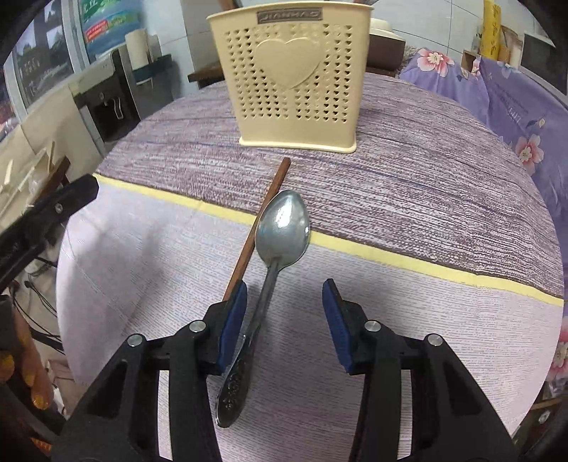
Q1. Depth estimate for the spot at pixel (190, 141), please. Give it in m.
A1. ~0.260 m

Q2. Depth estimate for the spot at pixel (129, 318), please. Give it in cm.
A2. ~12.3 cm

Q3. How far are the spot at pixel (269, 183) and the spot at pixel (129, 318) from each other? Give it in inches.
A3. ~6.5 in

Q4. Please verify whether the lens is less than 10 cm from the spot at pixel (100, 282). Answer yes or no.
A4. No

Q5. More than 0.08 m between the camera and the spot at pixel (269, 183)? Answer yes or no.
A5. Yes

